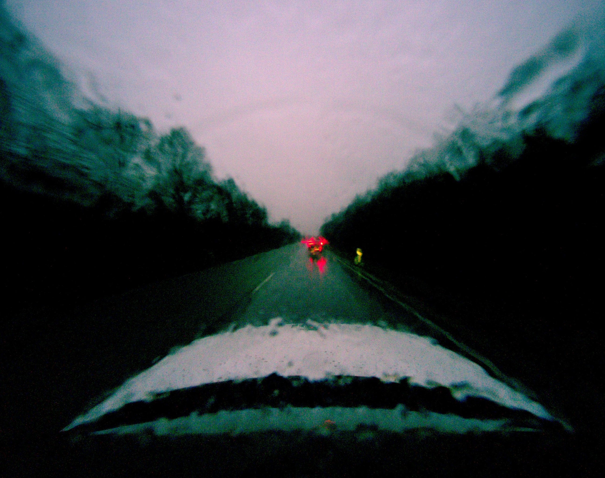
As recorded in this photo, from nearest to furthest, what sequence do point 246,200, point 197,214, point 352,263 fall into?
point 352,263
point 197,214
point 246,200

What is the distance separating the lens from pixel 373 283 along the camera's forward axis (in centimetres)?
758

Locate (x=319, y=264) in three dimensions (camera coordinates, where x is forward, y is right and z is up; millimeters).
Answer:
(23599, 1348, -2786)

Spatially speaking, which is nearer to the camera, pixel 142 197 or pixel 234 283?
pixel 234 283

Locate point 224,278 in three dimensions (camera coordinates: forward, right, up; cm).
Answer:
(903, -328, -162)

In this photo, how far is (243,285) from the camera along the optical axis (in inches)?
311

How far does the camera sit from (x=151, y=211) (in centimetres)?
1470

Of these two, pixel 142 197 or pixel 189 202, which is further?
pixel 189 202

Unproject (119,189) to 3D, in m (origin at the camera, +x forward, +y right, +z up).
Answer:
(15.79, -13.04, 3.33)

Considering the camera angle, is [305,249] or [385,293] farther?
[305,249]

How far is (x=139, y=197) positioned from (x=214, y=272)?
9476mm

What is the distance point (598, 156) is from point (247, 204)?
126ft

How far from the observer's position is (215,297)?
6049mm

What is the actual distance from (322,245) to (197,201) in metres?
13.3

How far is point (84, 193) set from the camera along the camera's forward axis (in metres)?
10.8

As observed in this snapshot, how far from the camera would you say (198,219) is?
21.8 meters

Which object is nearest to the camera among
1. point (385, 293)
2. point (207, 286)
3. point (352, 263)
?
point (385, 293)

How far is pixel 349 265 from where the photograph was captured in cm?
1262

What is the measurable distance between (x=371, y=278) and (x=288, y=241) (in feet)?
185

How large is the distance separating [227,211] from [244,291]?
26450mm

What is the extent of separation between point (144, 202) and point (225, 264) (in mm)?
7110

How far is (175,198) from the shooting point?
75.7 ft

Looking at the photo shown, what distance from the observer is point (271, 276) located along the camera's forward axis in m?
9.38
